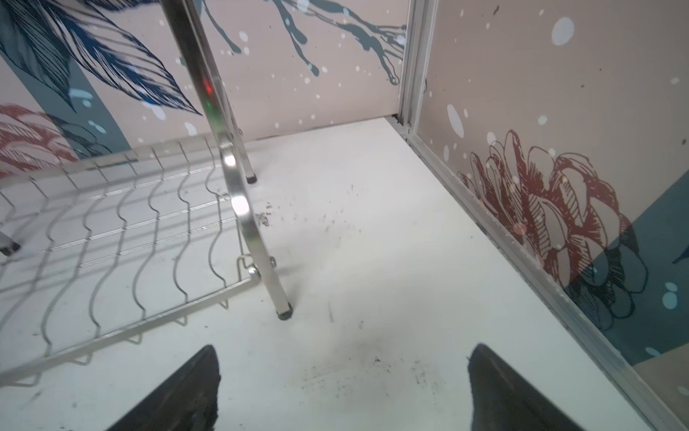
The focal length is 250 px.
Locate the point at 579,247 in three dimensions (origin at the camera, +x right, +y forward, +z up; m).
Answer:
(0.274, 0.293, -0.034)

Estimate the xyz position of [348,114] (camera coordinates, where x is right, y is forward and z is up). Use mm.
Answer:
(9, 565, 212)

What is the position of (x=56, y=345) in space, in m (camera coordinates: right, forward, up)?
(-0.286, 0.254, -0.120)

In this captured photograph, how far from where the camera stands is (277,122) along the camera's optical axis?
0.535 metres

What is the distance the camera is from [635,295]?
0.822ft

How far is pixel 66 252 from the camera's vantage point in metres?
0.330

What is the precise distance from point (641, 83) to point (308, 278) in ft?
1.158

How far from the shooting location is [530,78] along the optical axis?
0.993 ft

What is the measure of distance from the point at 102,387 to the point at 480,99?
54.9 centimetres

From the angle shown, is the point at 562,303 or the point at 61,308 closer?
the point at 61,308

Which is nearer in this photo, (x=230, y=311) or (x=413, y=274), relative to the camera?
(x=230, y=311)

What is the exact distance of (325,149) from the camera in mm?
475

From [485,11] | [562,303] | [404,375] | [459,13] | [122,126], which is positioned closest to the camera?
[404,375]

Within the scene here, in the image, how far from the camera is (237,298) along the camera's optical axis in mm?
282

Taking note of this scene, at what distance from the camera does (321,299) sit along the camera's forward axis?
0.913 feet

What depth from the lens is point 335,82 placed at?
51.6cm

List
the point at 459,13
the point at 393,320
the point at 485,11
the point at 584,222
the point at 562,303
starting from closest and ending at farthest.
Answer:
the point at 393,320
the point at 584,222
the point at 562,303
the point at 485,11
the point at 459,13

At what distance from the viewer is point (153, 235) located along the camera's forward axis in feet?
1.134

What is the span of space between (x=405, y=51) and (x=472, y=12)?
0.163 m

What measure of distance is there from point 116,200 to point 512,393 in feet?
1.719

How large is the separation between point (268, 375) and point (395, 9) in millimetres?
564

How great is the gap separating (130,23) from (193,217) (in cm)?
29.8

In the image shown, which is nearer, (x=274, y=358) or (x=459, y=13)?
(x=274, y=358)
